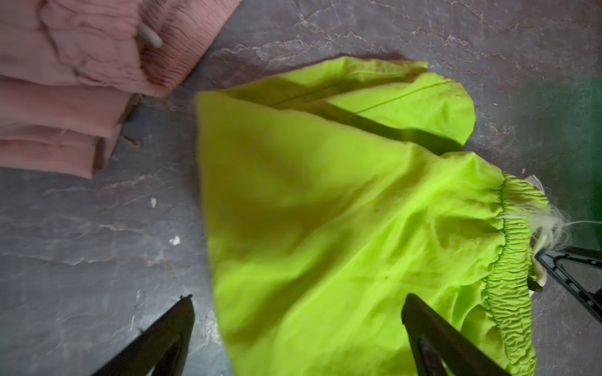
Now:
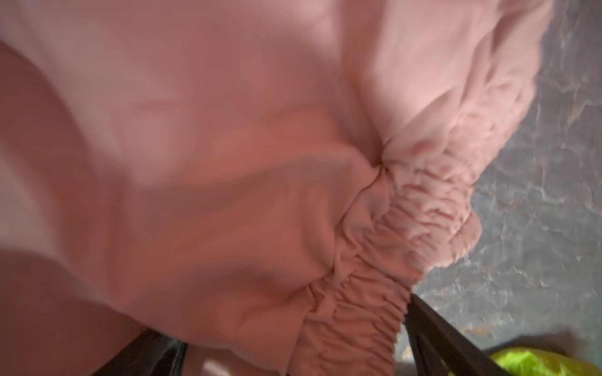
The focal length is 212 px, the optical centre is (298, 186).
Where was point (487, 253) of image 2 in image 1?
[321, 16]
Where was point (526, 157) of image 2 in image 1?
out of view
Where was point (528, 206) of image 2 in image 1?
out of view
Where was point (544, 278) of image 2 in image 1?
[384, 45]
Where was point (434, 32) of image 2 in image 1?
out of view
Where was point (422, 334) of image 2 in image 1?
on the gripper
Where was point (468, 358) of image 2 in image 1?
on the gripper
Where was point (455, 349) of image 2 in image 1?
on the gripper
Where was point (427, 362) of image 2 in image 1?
on the gripper
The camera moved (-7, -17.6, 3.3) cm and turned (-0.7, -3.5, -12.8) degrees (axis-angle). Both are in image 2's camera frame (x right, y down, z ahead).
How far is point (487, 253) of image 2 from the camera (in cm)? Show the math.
Match in image 1: (321, 16)
Lens distortion: small, but non-square pixels can throw off triangulation
Depth: about 14.8 cm
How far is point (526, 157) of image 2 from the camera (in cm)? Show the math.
Match in image 1: out of view, so can't triangulate
Depth: about 15.0 cm
